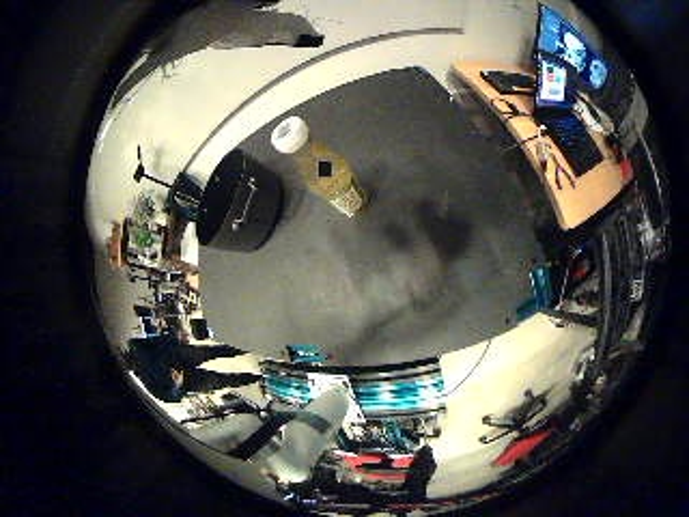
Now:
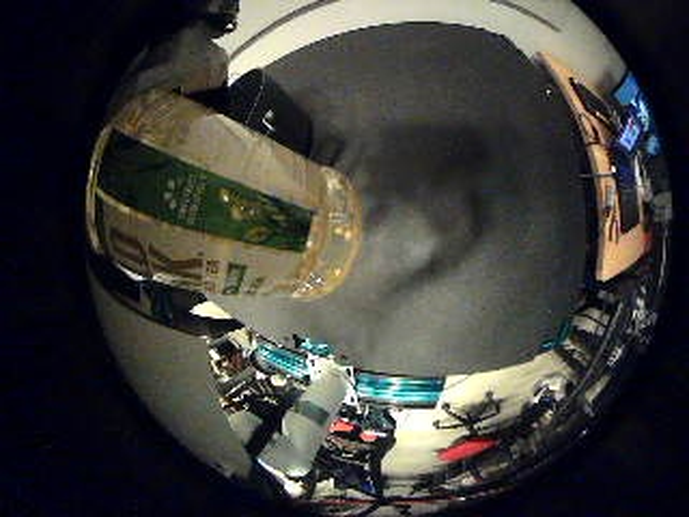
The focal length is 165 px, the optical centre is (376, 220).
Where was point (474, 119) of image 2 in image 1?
[387, 149]
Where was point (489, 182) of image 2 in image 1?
[404, 188]
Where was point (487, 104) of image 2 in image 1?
[397, 134]
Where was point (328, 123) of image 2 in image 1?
[293, 180]
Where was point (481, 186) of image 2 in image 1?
[397, 193]
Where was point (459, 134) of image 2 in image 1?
[377, 164]
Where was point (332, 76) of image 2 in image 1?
hidden
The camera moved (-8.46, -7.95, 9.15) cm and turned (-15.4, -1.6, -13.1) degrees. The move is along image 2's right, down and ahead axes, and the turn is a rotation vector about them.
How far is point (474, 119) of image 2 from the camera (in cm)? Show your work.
Same point in image 1: (387, 149)
Lens distortion: too large to triangulate
Depth by eye ≈ 23.2 cm
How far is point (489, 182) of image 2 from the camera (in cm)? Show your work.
Same point in image 1: (404, 188)
Lens distortion: too large to triangulate
Depth by eye ≈ 22.2 cm
